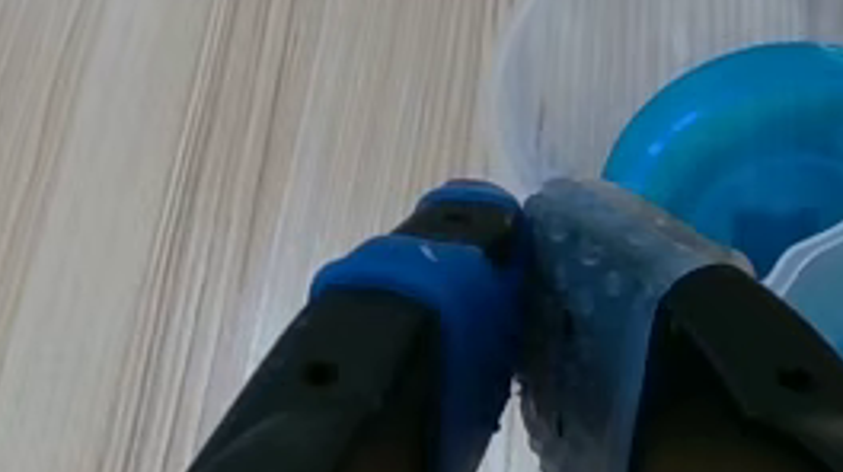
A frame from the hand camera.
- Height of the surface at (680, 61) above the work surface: 5 cm
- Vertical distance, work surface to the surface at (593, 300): 18 cm
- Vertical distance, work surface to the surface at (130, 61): 0 cm
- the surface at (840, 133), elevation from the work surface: 3 cm
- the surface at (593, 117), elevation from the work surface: 5 cm
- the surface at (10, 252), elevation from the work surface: 0 cm
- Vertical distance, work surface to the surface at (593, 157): 4 cm
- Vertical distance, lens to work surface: 28 cm
